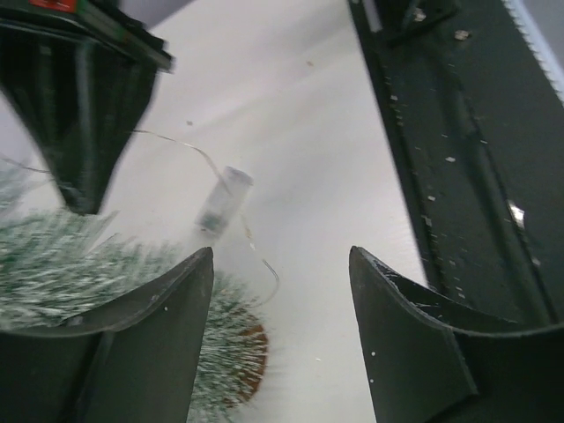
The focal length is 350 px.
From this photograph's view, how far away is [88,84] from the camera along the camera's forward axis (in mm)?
150

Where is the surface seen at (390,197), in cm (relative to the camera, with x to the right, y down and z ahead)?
(9.5, -1.5, 30.9)

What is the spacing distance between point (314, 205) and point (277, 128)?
0.388ft

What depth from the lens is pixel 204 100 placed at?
49.6cm

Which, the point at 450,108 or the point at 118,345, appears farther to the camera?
the point at 450,108

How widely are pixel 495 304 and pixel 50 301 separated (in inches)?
10.68

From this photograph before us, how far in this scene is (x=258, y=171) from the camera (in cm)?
39.7

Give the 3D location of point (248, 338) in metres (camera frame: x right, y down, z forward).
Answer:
(-0.030, 0.104, 0.286)

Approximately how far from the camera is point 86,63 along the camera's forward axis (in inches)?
5.81

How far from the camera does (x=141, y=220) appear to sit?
1.538 feet

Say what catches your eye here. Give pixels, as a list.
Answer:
- small clear capsule [221,201]

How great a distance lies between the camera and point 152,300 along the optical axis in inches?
3.53

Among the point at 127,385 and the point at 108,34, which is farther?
the point at 108,34

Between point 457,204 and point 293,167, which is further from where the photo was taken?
point 293,167

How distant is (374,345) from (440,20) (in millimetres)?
353

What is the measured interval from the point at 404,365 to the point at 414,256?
0.213 metres

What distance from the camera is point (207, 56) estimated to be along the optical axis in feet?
1.752

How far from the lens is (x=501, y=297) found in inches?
9.45
